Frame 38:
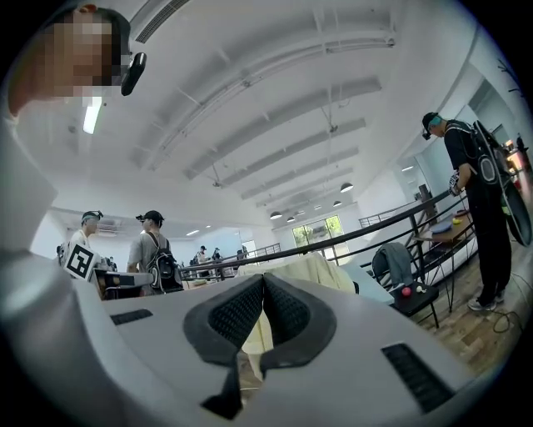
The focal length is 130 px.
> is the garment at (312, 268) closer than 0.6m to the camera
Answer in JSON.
{"estimate": true}
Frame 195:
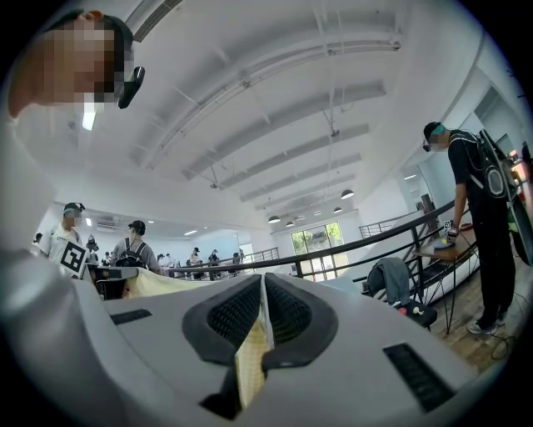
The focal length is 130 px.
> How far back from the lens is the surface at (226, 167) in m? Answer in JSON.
{"estimate_m": 3.77}
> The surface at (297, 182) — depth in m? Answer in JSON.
{"estimate_m": 5.35}
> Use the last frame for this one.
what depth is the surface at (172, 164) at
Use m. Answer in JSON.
{"estimate_m": 2.83}
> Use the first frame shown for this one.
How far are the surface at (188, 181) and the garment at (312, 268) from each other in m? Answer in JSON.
{"estimate_m": 4.44}
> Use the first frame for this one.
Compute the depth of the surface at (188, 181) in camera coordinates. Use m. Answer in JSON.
{"estimate_m": 3.71}
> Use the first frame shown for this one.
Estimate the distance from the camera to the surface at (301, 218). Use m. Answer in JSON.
{"estimate_m": 7.18}
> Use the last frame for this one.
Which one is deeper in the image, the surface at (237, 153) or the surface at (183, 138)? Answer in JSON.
{"estimate": "surface at (237, 153)"}
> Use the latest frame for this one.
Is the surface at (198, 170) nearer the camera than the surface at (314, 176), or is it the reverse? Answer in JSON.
{"estimate": "surface at (198, 170)"}
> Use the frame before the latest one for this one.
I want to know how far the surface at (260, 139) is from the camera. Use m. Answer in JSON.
{"estimate_m": 3.12}
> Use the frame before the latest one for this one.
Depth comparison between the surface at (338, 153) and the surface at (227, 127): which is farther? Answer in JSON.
{"estimate": "surface at (338, 153)"}
